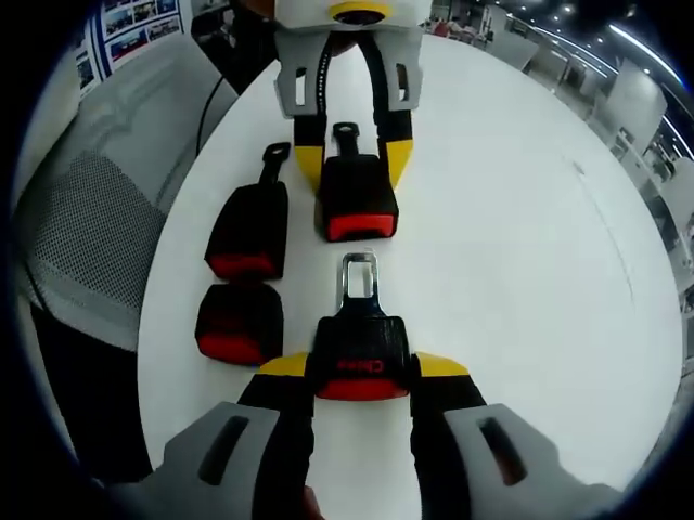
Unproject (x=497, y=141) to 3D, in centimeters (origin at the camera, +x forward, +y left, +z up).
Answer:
(24.5, -20.2, 16.9)

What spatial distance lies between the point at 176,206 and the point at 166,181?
0.220 ft

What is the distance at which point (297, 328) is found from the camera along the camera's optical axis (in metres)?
0.14

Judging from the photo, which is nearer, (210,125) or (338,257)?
(338,257)

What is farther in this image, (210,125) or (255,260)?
(210,125)

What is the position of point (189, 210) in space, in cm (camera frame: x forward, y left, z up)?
(18.3, 16.4, 5.1)

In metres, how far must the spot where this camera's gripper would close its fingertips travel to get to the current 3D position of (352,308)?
0.04

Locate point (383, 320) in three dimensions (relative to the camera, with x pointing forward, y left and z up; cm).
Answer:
(12.4, -1.7, -3.2)

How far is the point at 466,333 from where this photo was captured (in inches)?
5.38

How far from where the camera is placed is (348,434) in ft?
0.35

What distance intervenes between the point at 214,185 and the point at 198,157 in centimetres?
8.2

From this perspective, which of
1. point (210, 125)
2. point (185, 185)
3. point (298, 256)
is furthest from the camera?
point (210, 125)

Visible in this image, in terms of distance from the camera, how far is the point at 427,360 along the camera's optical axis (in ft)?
0.32

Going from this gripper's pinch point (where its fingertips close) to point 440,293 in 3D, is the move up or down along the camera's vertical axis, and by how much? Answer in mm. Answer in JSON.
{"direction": "up", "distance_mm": 40}

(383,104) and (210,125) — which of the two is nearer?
(383,104)

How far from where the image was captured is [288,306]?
5.66 inches

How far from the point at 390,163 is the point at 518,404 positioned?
20.4 cm

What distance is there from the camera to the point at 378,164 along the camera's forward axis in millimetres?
164

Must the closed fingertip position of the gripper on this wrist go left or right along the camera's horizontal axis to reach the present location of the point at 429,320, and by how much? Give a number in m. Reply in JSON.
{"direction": "right", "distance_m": 0.046}

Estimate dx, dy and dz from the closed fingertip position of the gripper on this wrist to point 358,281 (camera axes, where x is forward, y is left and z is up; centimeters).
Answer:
(2.4, 0.1, 4.9)

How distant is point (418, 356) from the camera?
0.332 feet

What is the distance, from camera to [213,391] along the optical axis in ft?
0.37

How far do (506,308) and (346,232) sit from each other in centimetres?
13.3

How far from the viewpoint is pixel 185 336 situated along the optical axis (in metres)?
0.13

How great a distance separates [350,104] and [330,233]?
0.23m

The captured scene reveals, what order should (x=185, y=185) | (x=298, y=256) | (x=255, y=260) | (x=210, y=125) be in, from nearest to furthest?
(x=255, y=260), (x=298, y=256), (x=185, y=185), (x=210, y=125)

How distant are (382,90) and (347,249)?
11.6 cm
